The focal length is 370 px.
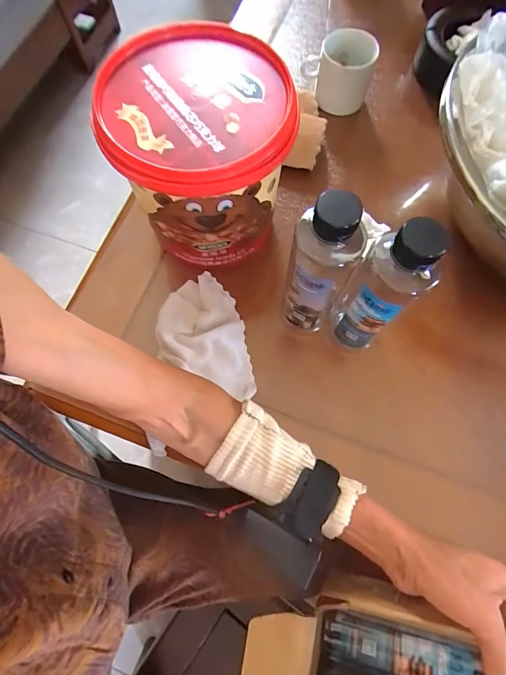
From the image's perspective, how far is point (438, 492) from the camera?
35.9 cm

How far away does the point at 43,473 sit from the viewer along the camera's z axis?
26.8 centimetres

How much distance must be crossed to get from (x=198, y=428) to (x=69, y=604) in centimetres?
15.9

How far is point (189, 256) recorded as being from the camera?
0.407 metres

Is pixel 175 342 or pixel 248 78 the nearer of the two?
pixel 248 78

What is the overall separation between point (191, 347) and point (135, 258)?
153 millimetres

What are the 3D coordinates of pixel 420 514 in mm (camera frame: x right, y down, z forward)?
(163, 172, 358)

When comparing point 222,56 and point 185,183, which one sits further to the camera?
point 222,56

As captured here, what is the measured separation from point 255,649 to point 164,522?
0.470 feet

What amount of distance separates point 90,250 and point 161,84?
76.7cm

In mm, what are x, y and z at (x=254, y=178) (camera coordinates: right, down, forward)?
(1, -124, 287)

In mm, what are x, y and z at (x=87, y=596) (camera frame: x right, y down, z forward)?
(-138, 215, 306)

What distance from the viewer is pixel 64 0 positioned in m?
1.029

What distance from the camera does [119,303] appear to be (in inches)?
18.34

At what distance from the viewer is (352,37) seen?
1.542 feet

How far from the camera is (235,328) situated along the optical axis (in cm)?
39.0

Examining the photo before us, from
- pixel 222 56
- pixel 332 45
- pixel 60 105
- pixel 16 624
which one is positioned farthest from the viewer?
pixel 60 105

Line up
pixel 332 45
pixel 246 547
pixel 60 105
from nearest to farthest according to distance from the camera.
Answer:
pixel 246 547
pixel 332 45
pixel 60 105

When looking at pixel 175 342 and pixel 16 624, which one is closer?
pixel 16 624

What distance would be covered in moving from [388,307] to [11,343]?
25.6cm

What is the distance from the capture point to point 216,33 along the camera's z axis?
1.072ft

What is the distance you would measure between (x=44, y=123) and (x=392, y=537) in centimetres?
139.0

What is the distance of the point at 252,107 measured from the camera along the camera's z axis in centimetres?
29.8
